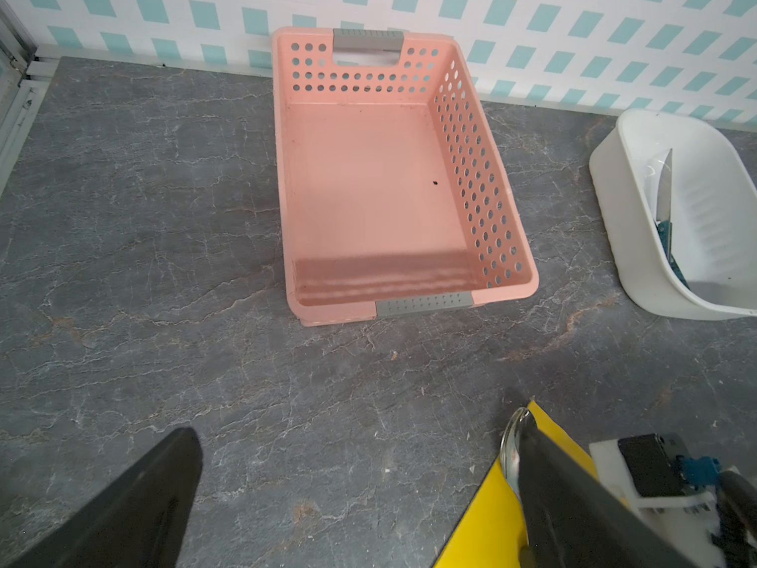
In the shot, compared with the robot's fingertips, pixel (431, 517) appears lower.
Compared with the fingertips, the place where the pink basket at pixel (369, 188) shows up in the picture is higher.
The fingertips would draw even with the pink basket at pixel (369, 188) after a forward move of 32.0 cm.
